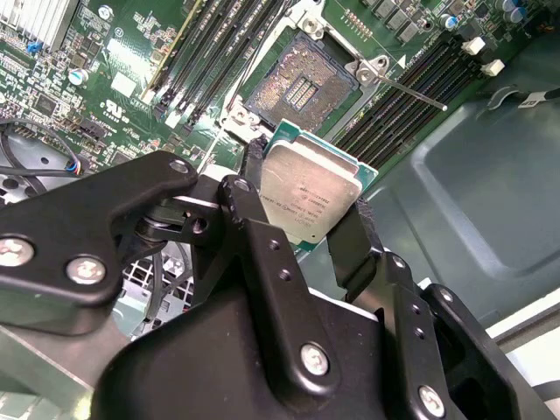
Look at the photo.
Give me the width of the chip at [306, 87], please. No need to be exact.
approx. 0.06 m
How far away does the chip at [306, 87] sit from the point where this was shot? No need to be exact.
approx. 0.23 m
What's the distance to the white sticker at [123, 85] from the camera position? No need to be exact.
approx. 0.23 m
